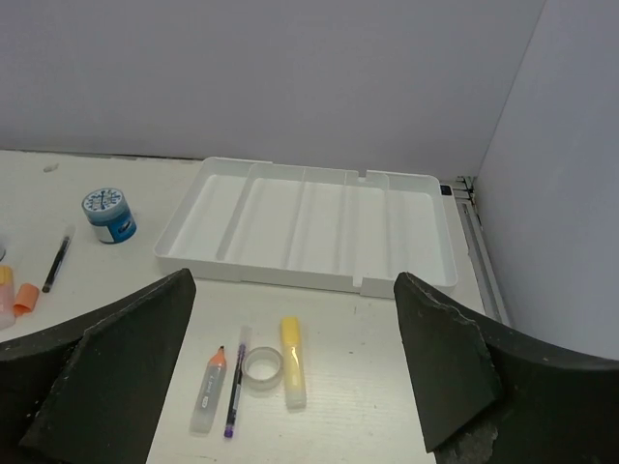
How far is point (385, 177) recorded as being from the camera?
2.367ft

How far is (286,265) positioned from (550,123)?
0.432m

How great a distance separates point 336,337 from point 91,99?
0.684 metres

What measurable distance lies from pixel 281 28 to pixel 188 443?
62.7cm

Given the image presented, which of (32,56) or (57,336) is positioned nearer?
(57,336)

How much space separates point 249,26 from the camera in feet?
2.095

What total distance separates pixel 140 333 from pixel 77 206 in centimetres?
71.6

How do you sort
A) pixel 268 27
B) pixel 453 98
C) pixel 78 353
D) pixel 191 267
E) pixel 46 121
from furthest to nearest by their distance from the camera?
pixel 46 121, pixel 453 98, pixel 268 27, pixel 191 267, pixel 78 353

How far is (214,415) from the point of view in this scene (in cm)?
43.4

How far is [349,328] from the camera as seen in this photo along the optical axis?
0.523m

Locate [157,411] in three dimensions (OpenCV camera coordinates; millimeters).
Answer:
(-47, 54, 116)

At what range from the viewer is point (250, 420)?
43.3cm

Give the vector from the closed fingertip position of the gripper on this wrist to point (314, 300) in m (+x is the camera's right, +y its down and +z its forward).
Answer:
(0.014, 0.075, 0.406)

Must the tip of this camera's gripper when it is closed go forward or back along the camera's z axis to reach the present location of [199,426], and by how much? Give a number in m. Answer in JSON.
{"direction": "forward", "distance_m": 0.277}

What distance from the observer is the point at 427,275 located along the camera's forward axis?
23.12 inches

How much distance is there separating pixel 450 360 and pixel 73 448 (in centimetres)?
8.6

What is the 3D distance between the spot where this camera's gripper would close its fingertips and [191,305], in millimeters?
42

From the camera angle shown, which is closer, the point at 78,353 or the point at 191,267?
the point at 78,353

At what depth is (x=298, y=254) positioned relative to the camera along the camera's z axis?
0.612m

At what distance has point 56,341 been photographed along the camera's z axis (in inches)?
3.03

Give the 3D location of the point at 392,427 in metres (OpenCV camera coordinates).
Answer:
(0.094, 0.217, 0.429)

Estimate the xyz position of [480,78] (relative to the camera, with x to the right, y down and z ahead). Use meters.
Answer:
(0.298, -0.278, 0.656)

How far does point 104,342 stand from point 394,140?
74.0 cm

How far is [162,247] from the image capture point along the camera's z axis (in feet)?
1.933

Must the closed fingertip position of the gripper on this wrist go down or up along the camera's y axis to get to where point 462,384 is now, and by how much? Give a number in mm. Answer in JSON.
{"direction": "down", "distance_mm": 17}

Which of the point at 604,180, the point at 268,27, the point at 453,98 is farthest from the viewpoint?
the point at 453,98

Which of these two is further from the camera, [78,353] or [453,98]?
[453,98]
